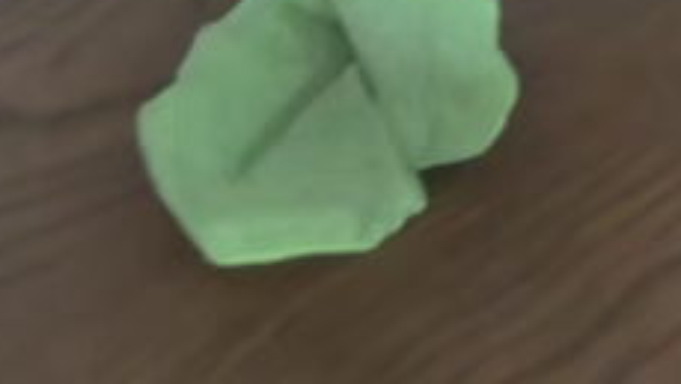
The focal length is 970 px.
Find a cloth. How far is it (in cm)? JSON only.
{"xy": [346, 84], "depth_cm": 41.0}
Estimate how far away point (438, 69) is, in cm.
41.9
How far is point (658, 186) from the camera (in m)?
0.452
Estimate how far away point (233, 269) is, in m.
0.416
